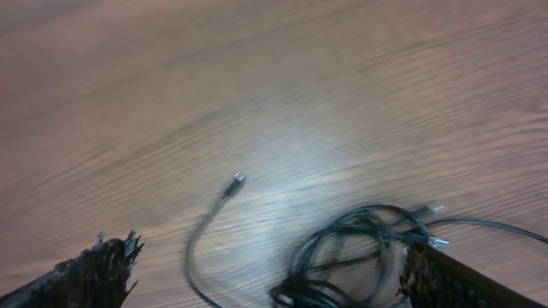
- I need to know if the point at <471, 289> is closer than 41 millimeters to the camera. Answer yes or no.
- no
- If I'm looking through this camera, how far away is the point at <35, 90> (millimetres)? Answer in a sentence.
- The point at <35, 90> has a depth from the camera of 406 millimeters.
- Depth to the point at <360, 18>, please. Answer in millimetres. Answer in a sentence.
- Relative to the camera, the point at <360, 18> sits at a depth of 363 millimeters.
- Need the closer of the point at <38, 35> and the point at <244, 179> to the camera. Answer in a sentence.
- Comparing the point at <38, 35> with the point at <244, 179>, the nearer to the camera is the point at <244, 179>.
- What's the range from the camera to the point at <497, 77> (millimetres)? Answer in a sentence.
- By my estimate, the point at <497, 77> is 321 millimeters from the camera.
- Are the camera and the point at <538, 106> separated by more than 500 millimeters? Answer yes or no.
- no
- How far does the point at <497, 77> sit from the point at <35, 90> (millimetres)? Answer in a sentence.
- A string stretched from the point at <35, 90> to the point at <497, 77> would measure 619 millimeters.
